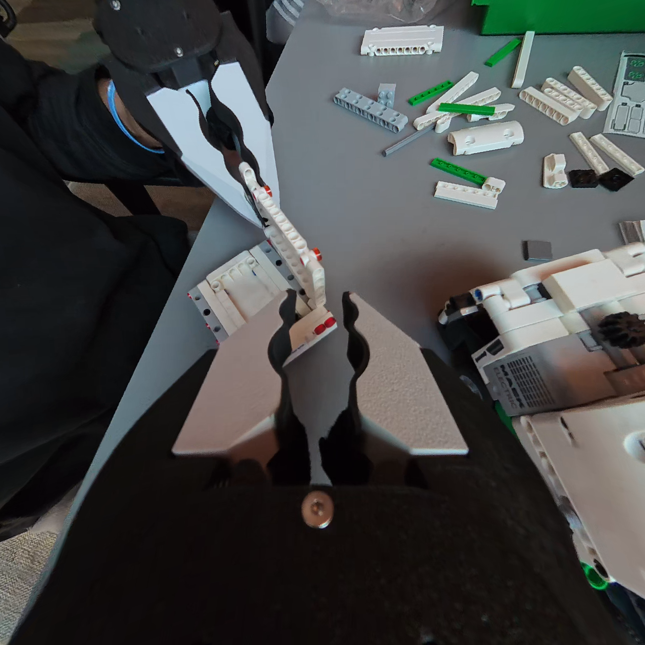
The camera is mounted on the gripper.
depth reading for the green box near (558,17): 28 cm
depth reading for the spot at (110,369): 27 cm
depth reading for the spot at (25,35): 198 cm
